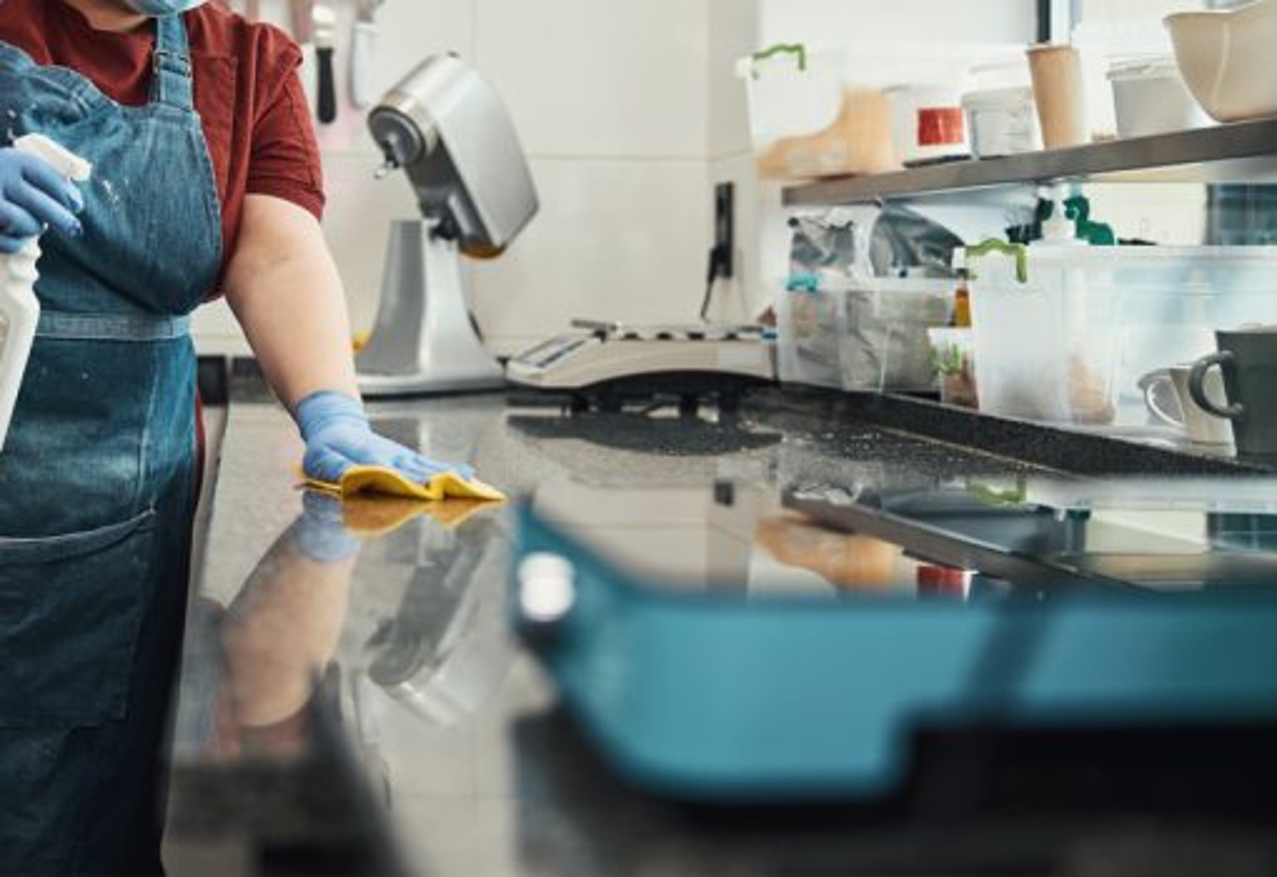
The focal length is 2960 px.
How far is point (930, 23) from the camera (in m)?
4.338
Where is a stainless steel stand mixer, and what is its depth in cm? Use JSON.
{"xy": [449, 229], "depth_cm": 433.0}
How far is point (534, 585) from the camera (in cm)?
170.9
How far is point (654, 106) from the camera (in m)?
4.745
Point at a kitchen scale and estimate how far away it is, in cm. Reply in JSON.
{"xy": [647, 362], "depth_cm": 391.0}
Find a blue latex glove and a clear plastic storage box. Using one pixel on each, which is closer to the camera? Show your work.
Blue latex glove: at (356, 442), depth ≈ 283.7 cm
Clear plastic storage box: at (892, 334), depth ≈ 369.0 cm
Compare the depths: 283.7 < 369.0
Closer to the camera: blue latex glove
